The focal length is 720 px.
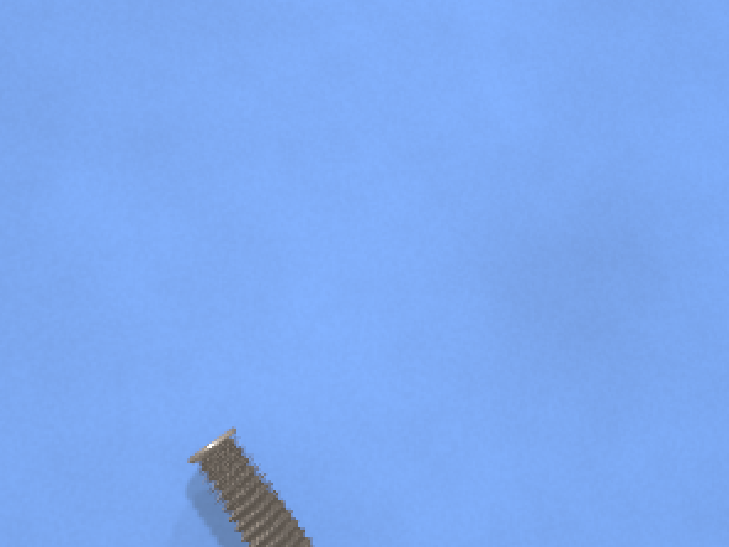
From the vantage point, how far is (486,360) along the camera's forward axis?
0.113 meters

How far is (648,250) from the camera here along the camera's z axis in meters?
0.121

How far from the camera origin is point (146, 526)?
0.100m

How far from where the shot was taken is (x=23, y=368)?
10.2cm

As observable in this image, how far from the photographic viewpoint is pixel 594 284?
0.387ft

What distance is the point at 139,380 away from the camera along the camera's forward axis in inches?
4.08

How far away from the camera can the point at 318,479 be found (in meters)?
0.105

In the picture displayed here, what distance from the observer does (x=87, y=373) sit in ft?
0.337
